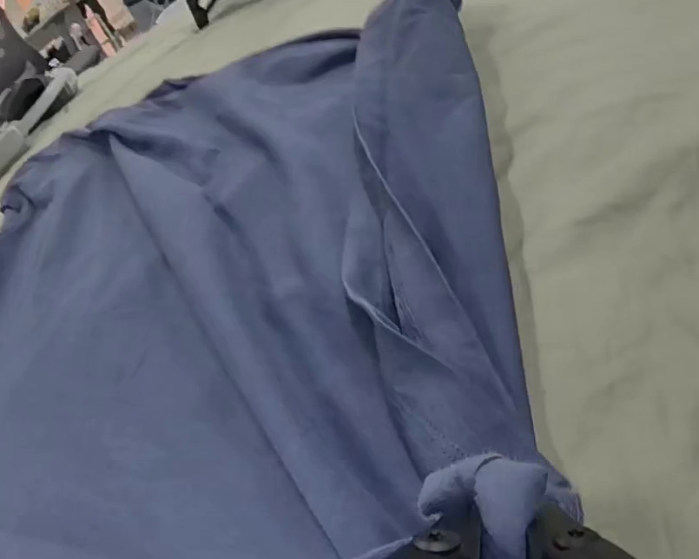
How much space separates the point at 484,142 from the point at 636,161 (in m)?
0.07

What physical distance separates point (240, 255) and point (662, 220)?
0.19 metres

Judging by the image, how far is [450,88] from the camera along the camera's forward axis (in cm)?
25.0

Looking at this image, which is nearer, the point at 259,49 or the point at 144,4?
the point at 259,49

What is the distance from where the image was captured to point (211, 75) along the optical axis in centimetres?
41.7

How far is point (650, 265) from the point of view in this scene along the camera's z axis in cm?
14.7

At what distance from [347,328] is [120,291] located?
16.5 cm

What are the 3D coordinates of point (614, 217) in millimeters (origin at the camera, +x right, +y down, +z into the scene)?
(99, -25, 167)

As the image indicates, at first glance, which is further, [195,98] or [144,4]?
[144,4]

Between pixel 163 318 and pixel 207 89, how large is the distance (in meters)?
0.24

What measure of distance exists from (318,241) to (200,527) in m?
0.13

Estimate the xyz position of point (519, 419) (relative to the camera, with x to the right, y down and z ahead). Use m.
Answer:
(0.048, 0.041, 0.134)

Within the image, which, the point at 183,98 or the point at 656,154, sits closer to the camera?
the point at 656,154

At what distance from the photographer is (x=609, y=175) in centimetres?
18.1

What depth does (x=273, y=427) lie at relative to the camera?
6.67 inches

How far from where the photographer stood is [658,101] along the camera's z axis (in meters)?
0.20

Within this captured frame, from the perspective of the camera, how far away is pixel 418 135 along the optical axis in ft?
0.78

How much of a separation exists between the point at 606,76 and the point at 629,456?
0.21 meters

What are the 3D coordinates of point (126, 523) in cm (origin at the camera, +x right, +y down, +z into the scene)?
(-9.6, 9.3, 17.4)

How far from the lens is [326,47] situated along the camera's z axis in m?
0.36

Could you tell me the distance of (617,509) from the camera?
10.7 cm

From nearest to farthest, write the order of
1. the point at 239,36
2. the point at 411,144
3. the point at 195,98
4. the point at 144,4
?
the point at 411,144 → the point at 195,98 → the point at 239,36 → the point at 144,4

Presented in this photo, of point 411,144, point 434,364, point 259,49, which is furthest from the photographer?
point 259,49
